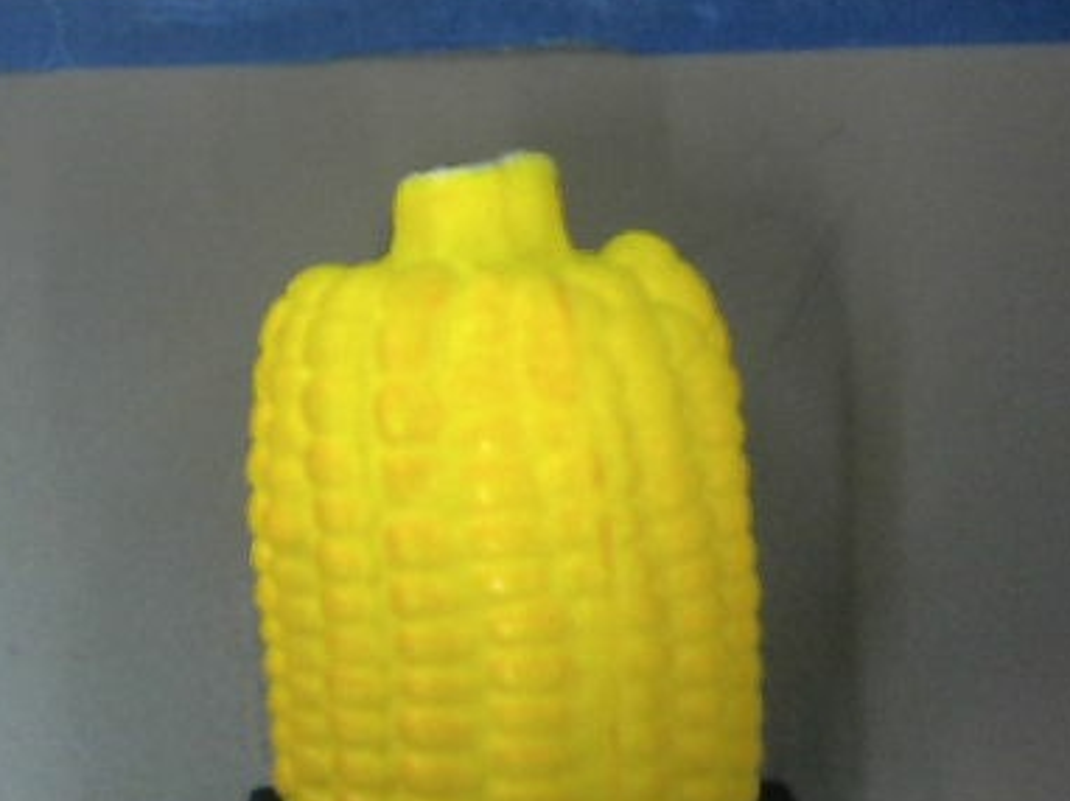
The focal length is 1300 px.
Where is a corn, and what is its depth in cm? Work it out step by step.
Location: (505, 555)
Edges: (262, 617), (757, 601)
Span in pixels = √((757 - 262)² + (617 - 601)²) = 495 px
Real span ≈ 5.0 cm
Distance from the camera = focal length · real span / span in pixels = 1300 · 5.0 / 495 = 13.1 cm
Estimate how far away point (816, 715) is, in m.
0.163
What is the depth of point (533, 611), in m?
0.121
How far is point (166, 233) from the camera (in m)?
0.161
